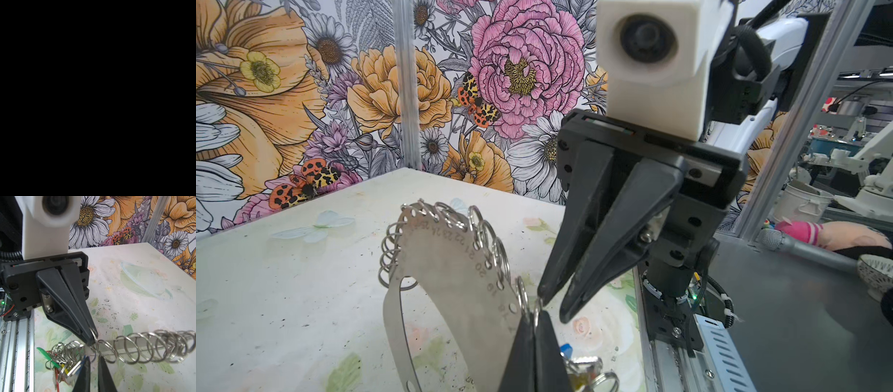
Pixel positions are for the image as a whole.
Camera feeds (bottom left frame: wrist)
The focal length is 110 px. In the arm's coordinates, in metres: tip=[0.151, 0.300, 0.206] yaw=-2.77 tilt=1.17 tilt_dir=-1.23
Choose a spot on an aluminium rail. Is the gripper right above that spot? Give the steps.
Aluminium rail: pixel (13, 348)
Going straight down, the gripper lands at: (86, 385)
Offset right in the image: about -0.192 m
Offset up in the image: about 0.073 m
Image right, in the arm's axes = (cos(yaw), sin(yaw)) = (cos(-2.77), sin(-2.77)) = (-0.932, -0.363)
Image up, in the arm's axes = (-sin(yaw), cos(yaw)) = (0.363, -0.932)
Move = offset right * image right + offset up * image up = -0.192 * (-0.932, -0.363) + 0.073 * (0.363, -0.932) = (0.205, 0.002) m
Goal = tip + move = (0.151, 0.300) + (0.205, 0.002) = (0.356, 0.302) m
Distance to move = sqrt(0.205^2 + 0.002^2) = 0.205 m
Lined up (within 0.02 m)? 0.205 >= 0.02, so no
